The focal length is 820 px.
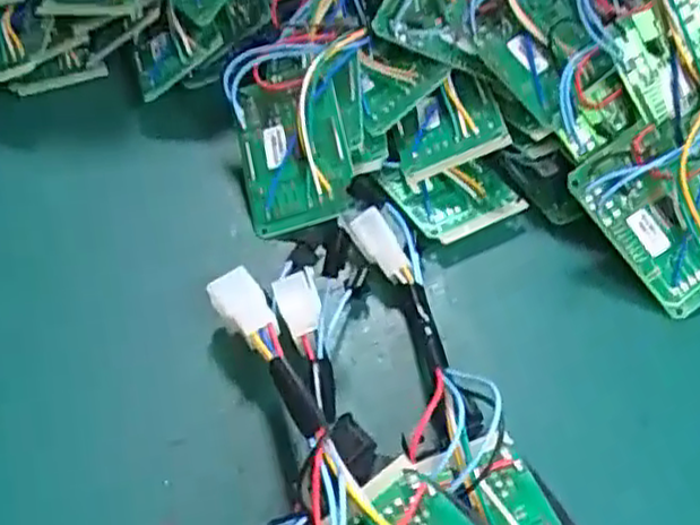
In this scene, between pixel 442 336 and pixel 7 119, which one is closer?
pixel 442 336

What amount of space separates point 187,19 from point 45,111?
0.086m

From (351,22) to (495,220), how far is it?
0.119 meters

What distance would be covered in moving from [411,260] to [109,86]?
188mm

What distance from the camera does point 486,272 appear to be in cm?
35.4

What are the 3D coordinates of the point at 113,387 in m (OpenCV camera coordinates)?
(-0.140, 0.074, 0.488)

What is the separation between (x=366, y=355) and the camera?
1.063 feet

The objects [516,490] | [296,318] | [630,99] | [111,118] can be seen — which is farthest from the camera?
[111,118]

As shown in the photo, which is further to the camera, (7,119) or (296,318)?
(7,119)

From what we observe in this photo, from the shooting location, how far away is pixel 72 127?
0.418 metres

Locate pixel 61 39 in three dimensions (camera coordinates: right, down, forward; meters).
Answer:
(-0.150, -0.116, 0.429)

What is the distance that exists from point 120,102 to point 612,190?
0.792 ft

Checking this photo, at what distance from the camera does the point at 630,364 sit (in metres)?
0.326

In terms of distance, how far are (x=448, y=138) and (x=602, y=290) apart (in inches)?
3.77

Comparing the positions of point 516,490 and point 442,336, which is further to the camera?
point 442,336

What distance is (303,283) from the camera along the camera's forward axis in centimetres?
32.7

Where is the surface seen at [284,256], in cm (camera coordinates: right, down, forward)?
(-2.8, -0.3, 35.4)

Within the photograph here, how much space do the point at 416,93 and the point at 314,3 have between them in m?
0.066

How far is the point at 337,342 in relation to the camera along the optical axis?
0.324 metres

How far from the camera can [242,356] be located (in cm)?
31.4

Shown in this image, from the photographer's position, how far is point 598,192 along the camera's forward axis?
340 mm

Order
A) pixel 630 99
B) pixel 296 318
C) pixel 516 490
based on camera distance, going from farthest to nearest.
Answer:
pixel 630 99 → pixel 296 318 → pixel 516 490

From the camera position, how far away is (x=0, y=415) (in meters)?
0.483
